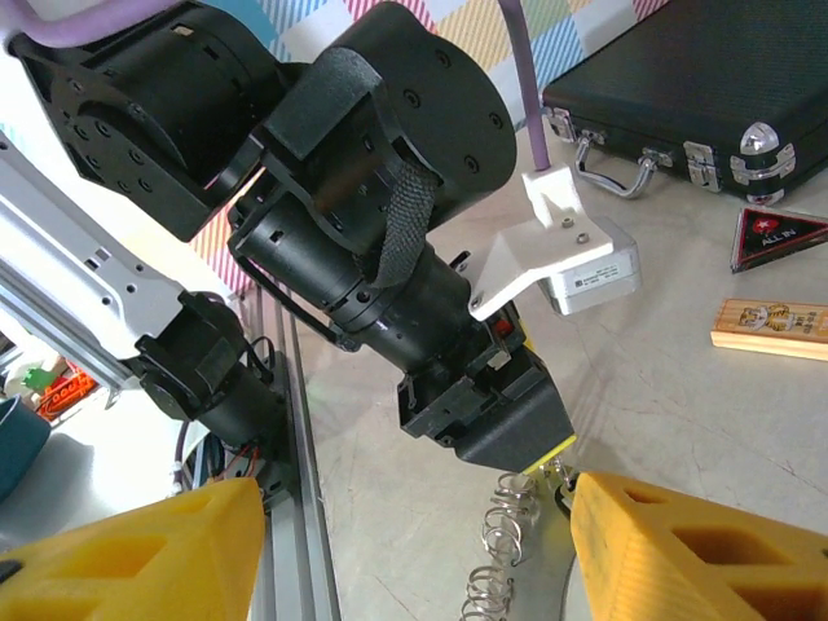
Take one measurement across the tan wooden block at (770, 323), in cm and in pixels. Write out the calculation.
Physical size ≈ 3.0 cm
Edges: (768, 353), (772, 303)
Apparent size = √((772 - 768)² + (353 - 303)²) = 50 px
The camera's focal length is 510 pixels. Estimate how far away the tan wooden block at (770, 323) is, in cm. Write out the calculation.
Distance = focal length × physical size / apparent size = 510 × 3.0 / 50 = 30.6 cm
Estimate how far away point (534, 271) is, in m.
0.219
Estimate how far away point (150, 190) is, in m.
0.188
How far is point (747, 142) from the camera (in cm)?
33.9
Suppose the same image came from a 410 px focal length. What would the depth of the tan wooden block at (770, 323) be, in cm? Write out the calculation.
Distance = focal length × physical size / apparent size = 410 × 3.0 / 50 = 24.6 cm
